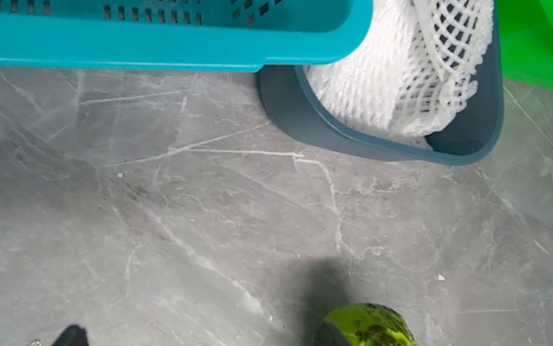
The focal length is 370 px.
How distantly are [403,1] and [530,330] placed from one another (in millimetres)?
283

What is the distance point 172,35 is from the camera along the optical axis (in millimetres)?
131

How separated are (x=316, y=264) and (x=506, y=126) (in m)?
0.245

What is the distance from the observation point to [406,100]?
276mm

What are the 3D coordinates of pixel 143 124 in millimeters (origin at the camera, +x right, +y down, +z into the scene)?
(-85, -29, 222)

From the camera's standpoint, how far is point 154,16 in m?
0.221

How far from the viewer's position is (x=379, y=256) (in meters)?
0.299

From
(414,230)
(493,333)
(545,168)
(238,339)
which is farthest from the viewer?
(545,168)

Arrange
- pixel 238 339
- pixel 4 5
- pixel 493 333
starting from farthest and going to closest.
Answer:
pixel 493 333, pixel 238 339, pixel 4 5

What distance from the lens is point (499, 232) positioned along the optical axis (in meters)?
0.367

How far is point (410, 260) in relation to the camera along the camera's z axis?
1.029 ft

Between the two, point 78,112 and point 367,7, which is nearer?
point 367,7

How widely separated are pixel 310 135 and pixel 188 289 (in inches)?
4.68

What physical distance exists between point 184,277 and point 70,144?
0.102 meters

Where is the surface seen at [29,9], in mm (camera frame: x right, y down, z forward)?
(-147, -92, 190)

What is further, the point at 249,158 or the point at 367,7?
the point at 249,158

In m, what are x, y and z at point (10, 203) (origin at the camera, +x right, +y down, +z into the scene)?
(-0.146, 0.016, 0.182)

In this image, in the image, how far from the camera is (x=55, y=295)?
190 mm

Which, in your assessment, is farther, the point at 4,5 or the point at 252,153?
the point at 252,153

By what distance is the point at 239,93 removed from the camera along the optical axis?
0.843ft

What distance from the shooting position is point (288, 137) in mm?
273

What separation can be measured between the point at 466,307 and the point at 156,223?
0.845 feet

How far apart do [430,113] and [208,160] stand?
0.154 m
